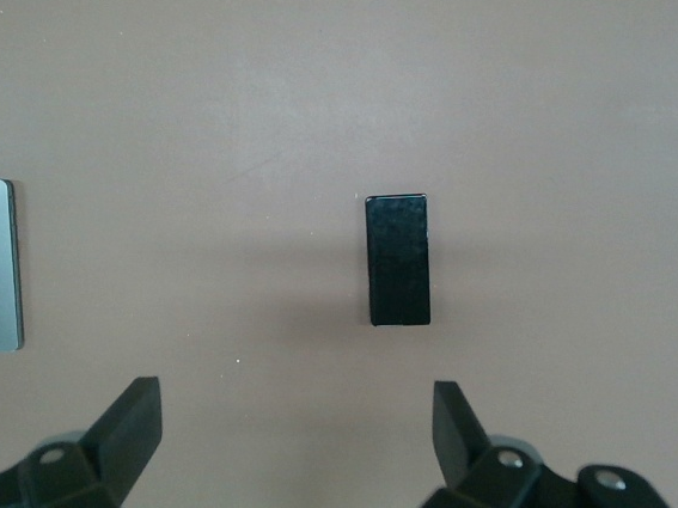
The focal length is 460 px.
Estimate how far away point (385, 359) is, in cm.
57.0
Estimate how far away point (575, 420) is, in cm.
57.3
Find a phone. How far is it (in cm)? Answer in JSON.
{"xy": [398, 258], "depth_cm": 54.5}
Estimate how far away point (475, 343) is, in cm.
56.6
